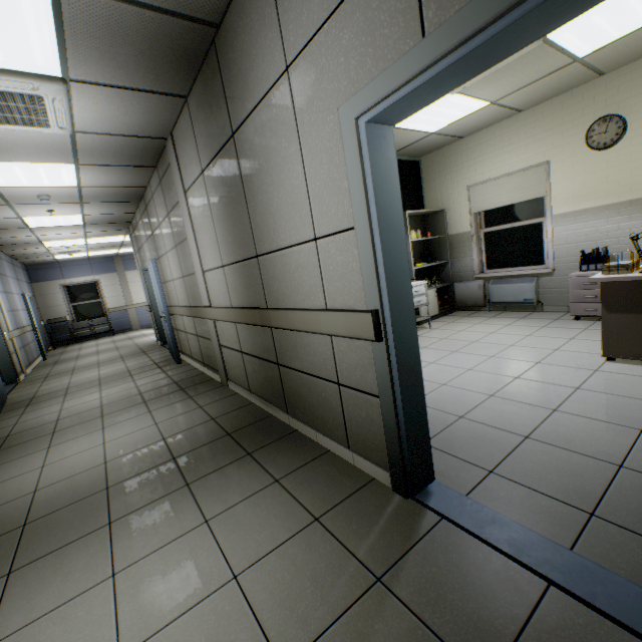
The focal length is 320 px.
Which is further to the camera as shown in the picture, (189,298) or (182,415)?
(189,298)

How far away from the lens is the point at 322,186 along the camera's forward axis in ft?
6.25

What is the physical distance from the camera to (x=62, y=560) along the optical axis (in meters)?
1.89

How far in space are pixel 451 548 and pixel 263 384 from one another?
7.55ft

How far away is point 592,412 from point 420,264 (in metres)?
4.39

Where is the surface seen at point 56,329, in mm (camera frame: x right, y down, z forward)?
(-10396, 335, 12625)

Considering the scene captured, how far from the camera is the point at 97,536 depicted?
6.68 ft

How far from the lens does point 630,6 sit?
9.77 ft

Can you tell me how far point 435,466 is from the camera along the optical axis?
214 centimetres

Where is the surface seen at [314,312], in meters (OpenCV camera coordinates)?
(-0.04, -0.06, 2.20)

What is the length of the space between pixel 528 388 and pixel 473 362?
2.86 feet

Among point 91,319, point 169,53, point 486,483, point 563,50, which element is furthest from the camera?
point 91,319

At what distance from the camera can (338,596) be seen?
1.42 m

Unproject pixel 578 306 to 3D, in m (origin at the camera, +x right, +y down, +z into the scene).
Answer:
(3.78, -0.21, 4.71)

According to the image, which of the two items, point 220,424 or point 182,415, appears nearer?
point 220,424

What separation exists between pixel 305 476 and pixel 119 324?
14633 mm

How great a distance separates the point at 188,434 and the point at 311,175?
272 cm

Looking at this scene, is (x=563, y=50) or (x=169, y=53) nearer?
(x=169, y=53)

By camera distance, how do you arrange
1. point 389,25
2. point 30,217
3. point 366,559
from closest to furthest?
point 389,25 < point 366,559 < point 30,217

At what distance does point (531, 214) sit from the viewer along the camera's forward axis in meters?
5.57

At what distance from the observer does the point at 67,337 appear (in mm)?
13008

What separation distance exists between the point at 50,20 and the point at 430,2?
98.4 inches

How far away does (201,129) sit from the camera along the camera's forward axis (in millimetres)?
3180
